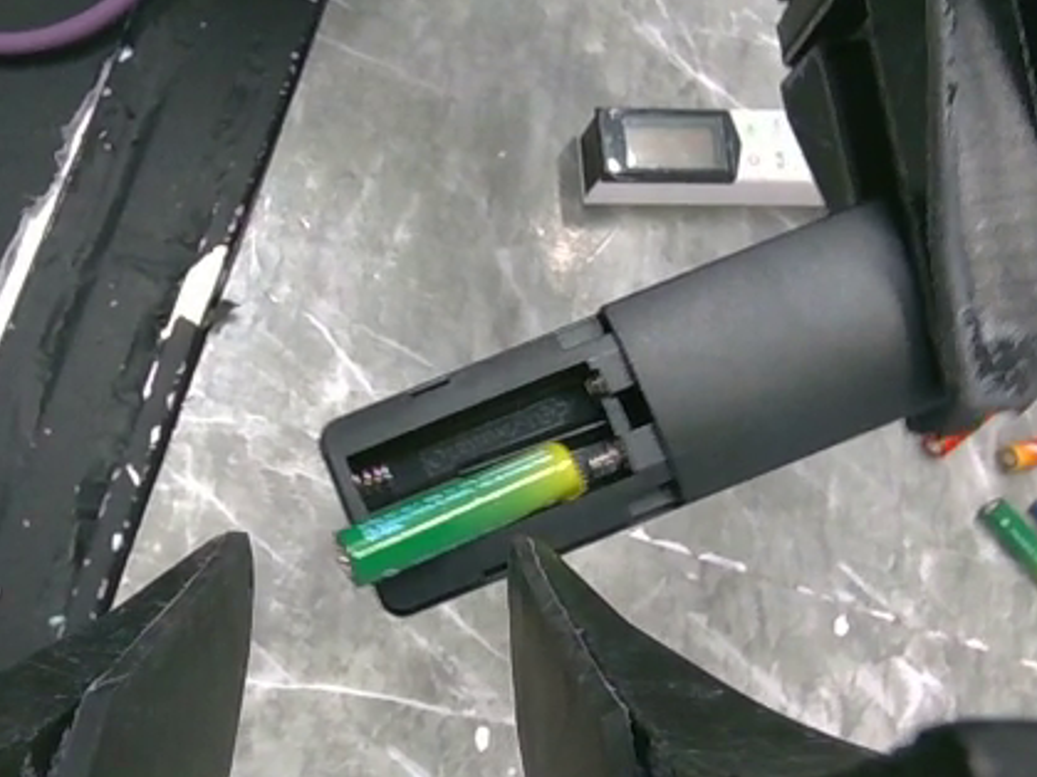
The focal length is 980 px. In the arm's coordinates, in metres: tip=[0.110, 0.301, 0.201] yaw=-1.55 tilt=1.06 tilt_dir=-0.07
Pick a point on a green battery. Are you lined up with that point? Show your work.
Green battery: at (1011, 525)
Going straight down, the gripper lands at: (365, 570)
Gap right in the picture ≈ 0.265 m
Gap up in the picture ≈ 0.028 m
Picture right, in the arm's axes = (cos(yaw), sin(yaw)) = (cos(-1.55), sin(-1.55)) = (0.021, -1.000)
Picture up, in the arm's axes = (-sin(yaw), cos(yaw)) = (1.000, 0.021)
Move = gap right × picture right + gap up × picture up = 0.265 × (0.021, -1.000) + 0.028 × (1.000, 0.021) = (0.034, -0.264) m
New position = tip + move = (0.110, 0.301) + (0.034, -0.264) = (0.144, 0.037) m
Length of the move = √(0.034² + (-0.264)²) = 0.266 m
Lined up (within 0.02 m)? 0.266 ≥ 0.02, so no
